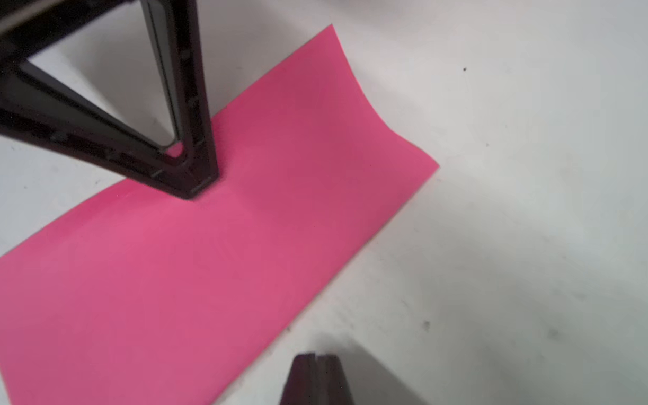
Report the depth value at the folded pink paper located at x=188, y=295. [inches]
4.5in
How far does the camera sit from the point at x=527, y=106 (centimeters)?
16.8cm
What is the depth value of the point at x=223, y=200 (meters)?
0.129m
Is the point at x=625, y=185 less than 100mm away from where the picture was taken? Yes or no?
No
